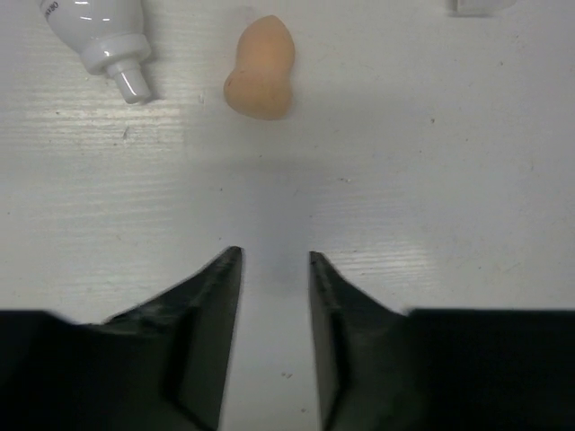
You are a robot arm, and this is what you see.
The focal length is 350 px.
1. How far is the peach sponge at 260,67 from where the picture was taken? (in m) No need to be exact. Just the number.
0.19
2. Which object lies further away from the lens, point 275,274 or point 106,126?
point 275,274
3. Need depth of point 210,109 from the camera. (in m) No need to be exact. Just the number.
0.22
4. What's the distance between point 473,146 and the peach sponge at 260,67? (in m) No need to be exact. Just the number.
0.17
